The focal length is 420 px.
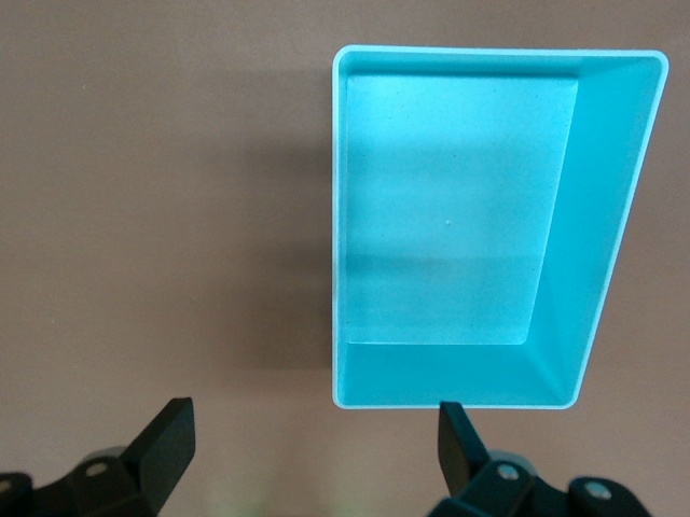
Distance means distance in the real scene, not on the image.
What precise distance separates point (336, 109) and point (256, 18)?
0.147m

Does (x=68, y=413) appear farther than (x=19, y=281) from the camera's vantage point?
Yes

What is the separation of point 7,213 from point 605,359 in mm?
702

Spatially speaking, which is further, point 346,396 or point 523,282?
point 523,282

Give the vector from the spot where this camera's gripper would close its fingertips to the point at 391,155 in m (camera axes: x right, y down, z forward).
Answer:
(0.055, -0.164, 0.254)

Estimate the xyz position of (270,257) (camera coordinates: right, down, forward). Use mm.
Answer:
(-85, -2, 457)

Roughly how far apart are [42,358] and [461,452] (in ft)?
1.840

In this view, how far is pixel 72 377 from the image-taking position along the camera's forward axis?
51.2 centimetres

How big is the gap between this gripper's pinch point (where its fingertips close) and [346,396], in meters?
0.263

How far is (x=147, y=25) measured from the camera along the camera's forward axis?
1.227 ft

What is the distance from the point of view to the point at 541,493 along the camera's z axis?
0.102 m

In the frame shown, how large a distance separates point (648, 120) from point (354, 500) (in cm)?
57.5

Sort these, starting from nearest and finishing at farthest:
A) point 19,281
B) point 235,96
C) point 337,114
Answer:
point 337,114 < point 235,96 < point 19,281

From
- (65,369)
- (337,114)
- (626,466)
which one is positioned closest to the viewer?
(337,114)

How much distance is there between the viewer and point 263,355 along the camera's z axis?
50.3cm

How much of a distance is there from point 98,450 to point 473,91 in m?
0.639

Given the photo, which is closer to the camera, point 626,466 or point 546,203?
point 546,203

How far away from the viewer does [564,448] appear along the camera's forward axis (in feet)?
1.845

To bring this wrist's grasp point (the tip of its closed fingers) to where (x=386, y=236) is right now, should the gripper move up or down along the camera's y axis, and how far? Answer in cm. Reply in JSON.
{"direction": "up", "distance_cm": 8.5}

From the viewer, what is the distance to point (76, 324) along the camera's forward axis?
48.6 centimetres

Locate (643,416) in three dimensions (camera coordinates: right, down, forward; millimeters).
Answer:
(388, 206, 543)

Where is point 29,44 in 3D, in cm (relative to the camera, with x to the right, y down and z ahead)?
(-29.1, -19.7, 37.9)

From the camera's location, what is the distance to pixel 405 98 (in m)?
0.398

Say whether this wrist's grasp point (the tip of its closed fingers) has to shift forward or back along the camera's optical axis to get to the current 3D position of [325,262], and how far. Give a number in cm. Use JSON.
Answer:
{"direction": "forward", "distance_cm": 29.6}

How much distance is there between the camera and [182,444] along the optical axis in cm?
14.0

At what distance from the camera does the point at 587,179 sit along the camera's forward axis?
1.260 ft

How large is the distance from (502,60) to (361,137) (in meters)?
0.141
